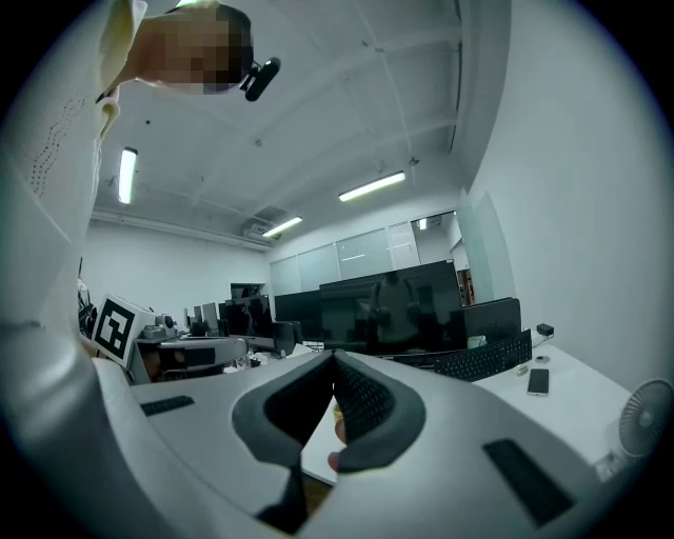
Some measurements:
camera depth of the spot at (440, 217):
9.1 ft.
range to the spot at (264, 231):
12.9 ft.
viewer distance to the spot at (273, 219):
13.5 ft.
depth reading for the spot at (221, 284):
11.3 ft.
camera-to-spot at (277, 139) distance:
6.3 ft.
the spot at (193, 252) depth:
9.6 ft.
